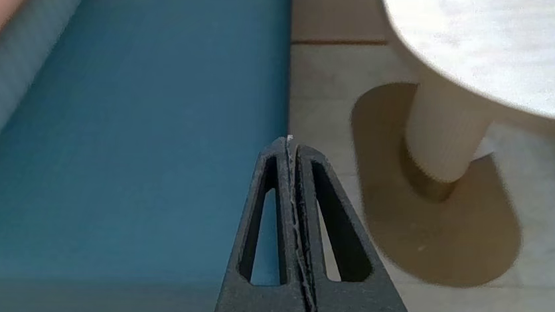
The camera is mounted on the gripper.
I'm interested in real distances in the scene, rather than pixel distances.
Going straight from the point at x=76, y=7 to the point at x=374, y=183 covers eighty-nine centimetres.
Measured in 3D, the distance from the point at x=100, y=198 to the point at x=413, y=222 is eighty-two centimetres.
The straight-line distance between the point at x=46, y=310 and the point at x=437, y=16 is sixty-seven centimetres.
